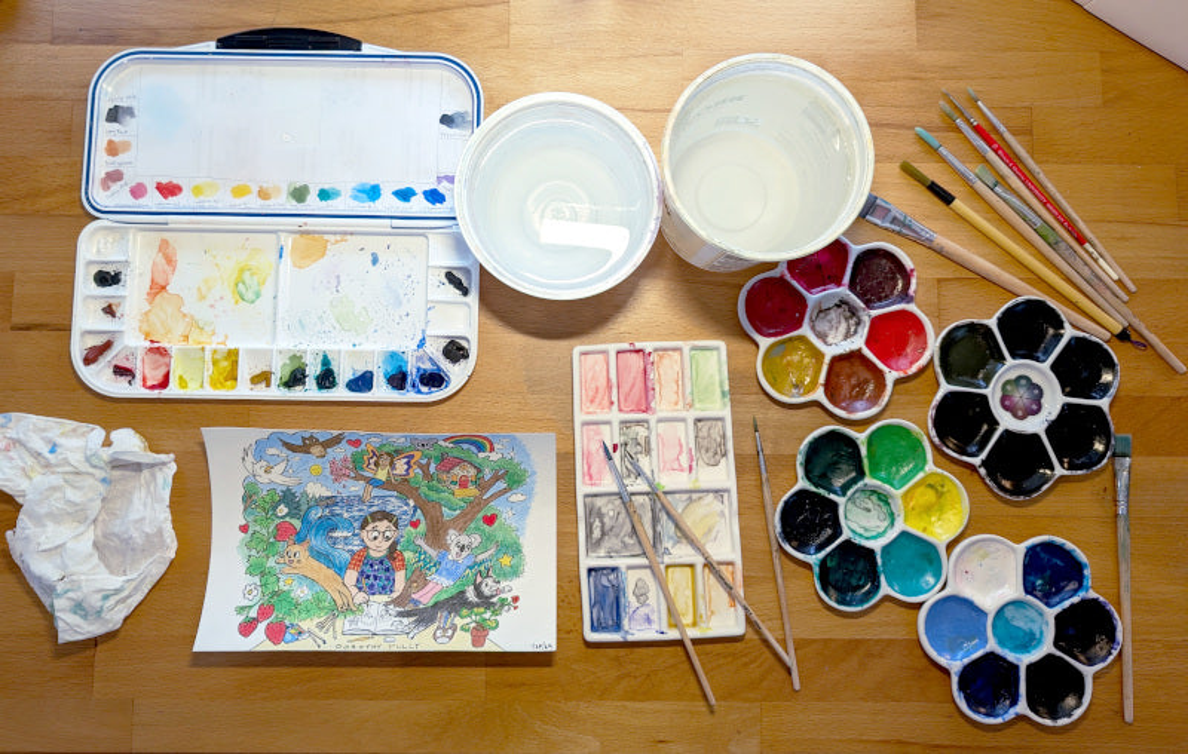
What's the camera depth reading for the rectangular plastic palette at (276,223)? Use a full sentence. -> Relative to the camera, the rectangular plastic palette at (276,223) sits at a depth of 68.4 centimeters.
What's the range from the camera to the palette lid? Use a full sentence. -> The palette lid has a depth from the camera of 69.2 centimeters.
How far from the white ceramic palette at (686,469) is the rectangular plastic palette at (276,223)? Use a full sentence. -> The real-world distance between the rectangular plastic palette at (276,223) and the white ceramic palette at (686,469) is approximately 31.7 centimeters.
